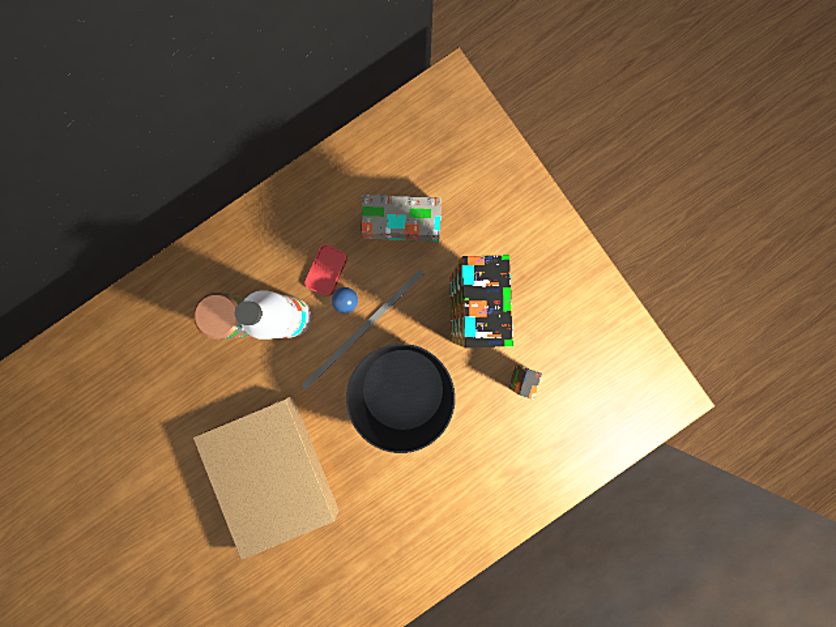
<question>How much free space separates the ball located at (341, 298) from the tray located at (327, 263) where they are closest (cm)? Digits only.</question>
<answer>0.8</answer>
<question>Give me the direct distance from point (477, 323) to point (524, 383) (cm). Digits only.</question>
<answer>19.0</answer>
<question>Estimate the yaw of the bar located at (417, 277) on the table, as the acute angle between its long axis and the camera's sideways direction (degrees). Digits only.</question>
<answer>45</answer>
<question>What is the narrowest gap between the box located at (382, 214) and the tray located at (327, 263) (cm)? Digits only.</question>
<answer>4.1</answer>
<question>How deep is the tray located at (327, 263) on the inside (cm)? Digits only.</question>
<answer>0.8</answer>
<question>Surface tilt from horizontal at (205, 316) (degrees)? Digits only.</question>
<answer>0</answer>
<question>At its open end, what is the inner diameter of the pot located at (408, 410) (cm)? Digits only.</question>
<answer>15.0</answer>
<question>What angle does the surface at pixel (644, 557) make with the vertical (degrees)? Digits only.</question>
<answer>0</answer>
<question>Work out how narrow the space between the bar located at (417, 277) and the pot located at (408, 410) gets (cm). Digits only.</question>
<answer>4.4</answer>
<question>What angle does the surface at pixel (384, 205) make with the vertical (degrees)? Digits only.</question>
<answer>90</answer>
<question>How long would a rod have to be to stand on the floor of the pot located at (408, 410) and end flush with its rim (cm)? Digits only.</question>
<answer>10.0</answer>
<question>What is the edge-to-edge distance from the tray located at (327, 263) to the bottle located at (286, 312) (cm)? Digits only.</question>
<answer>2.3</answer>
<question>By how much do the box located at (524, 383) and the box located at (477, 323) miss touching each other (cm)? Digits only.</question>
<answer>6.1</answer>
